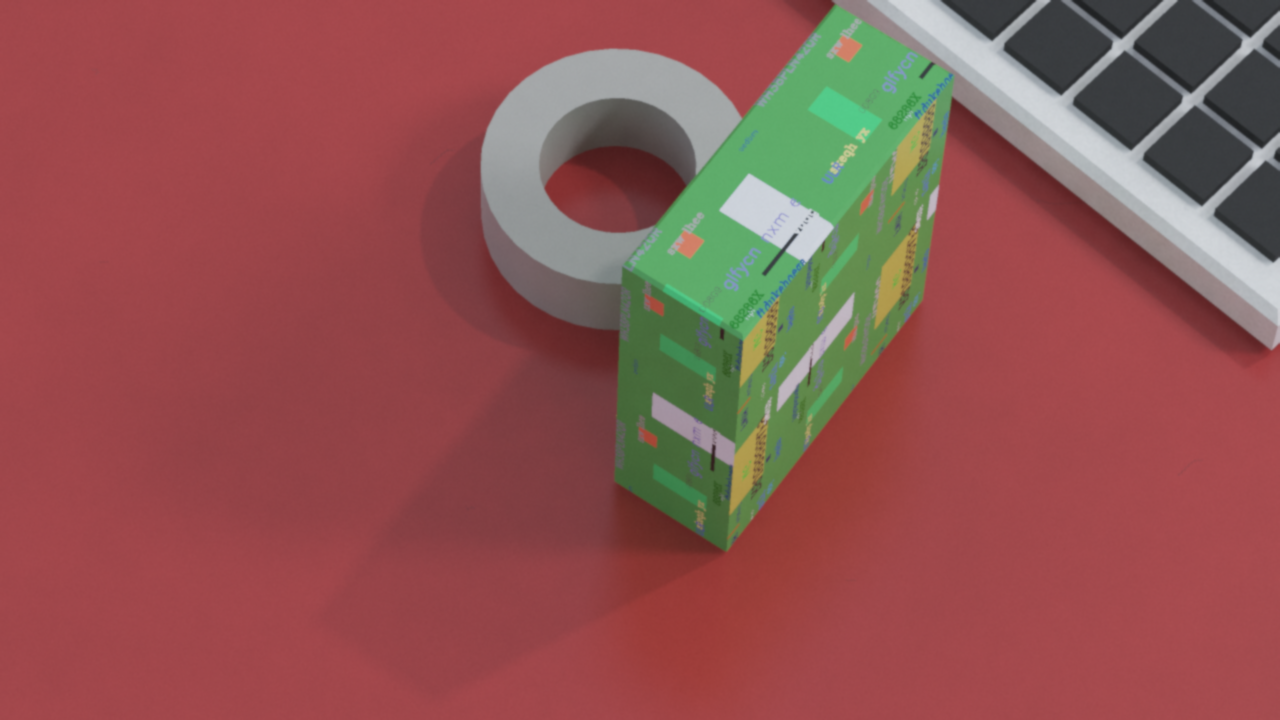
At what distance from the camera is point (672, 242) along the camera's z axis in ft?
3.055

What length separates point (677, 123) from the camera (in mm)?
1025

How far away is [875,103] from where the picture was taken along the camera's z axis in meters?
0.946

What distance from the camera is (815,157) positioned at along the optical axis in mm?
940

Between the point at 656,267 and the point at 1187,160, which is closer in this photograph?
the point at 656,267

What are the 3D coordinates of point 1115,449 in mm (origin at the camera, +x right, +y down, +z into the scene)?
(96, 18, 1012)

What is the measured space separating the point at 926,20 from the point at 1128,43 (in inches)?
1.66

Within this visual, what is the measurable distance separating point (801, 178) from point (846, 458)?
0.296 ft

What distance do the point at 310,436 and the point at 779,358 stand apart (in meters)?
0.110

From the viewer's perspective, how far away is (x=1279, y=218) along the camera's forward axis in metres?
1.019

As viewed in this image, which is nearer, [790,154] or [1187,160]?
[790,154]

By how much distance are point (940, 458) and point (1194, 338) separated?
0.196 feet

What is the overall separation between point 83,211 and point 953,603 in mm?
197

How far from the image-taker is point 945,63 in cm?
104.1

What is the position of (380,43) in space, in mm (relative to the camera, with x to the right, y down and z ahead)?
(-54, -66, 1055)

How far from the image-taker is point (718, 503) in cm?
98.3

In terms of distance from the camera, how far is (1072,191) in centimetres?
103.8

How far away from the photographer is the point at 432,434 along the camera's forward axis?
101.0 centimetres

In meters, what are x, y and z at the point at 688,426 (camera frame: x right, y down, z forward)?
(0.009, 0.013, 0.965)

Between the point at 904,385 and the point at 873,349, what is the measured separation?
0.011 m

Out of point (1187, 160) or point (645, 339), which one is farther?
point (1187, 160)
